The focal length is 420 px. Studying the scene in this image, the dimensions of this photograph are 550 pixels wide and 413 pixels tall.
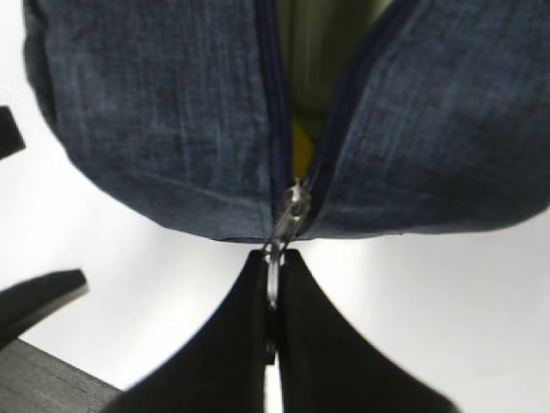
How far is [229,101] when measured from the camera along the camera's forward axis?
0.098 meters

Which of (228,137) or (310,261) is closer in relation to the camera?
(228,137)

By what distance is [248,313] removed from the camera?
0.275ft

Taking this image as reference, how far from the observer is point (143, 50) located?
9.2 cm

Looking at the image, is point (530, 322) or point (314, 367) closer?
point (314, 367)

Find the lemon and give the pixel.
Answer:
[301,147]

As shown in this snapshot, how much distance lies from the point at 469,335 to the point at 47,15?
0.833 ft

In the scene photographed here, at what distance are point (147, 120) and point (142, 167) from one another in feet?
0.041

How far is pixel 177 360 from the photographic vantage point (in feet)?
0.226

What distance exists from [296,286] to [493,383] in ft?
0.690

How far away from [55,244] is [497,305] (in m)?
0.299

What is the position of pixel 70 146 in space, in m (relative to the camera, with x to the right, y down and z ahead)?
(-0.047, -0.010, 0.097)

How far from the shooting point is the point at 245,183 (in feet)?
0.349

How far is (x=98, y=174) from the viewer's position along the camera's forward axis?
4.06 inches

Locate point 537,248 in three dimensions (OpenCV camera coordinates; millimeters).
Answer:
(144, 32, 236)

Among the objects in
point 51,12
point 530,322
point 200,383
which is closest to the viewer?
point 200,383

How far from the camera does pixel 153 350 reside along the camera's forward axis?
295 millimetres

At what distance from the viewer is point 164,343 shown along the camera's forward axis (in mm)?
293
